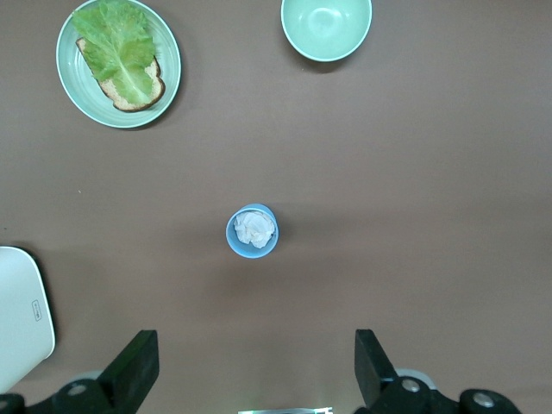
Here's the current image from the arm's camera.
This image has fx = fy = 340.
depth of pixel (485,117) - 56.8 cm
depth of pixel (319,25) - 52.9 cm
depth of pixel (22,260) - 59.2 cm
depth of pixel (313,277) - 62.7 cm
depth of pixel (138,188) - 59.5 cm
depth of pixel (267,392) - 67.6 cm
